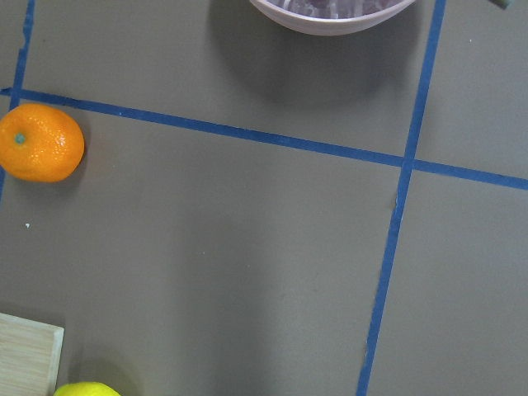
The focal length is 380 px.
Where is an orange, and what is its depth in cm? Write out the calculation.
Location: (39, 143)
Edge pixels: (42, 104), (42, 181)
Size in the image = 181 − 104 = 77 px
Real size ≈ 7.2 cm
Depth = focal length × real size / size in the image = 380 × 7.2 / 77 = 35.5 cm
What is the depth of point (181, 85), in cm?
37.9
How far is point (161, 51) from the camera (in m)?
0.380
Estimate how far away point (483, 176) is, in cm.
36.3
